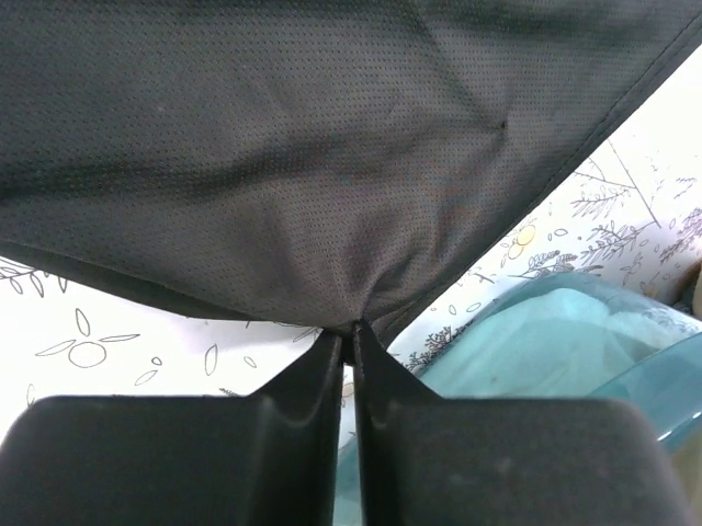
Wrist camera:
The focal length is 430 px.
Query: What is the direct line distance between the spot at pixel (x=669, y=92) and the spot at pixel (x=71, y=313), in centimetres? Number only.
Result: 21.9
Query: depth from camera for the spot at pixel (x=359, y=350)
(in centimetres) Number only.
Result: 10.7
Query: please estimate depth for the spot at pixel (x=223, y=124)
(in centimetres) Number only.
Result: 9.7
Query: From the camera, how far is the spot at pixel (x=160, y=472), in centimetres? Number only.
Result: 3.1
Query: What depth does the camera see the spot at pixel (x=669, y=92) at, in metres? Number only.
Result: 0.167
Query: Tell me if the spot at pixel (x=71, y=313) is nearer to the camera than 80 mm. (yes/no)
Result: no
